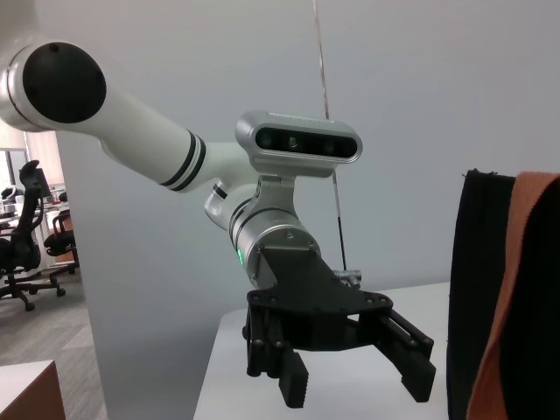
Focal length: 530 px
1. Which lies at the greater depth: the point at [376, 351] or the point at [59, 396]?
The point at [59, 396] sits farther back.
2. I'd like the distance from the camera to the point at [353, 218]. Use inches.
The point at [353, 218] sits about 31.8 inches away.
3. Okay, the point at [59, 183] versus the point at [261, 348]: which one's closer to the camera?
The point at [261, 348], it seems.
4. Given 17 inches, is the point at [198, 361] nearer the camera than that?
No.
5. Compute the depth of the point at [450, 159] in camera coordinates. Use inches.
I'd estimate 31.4 inches.
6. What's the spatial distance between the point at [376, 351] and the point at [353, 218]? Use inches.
Straight line: 10.4 inches.
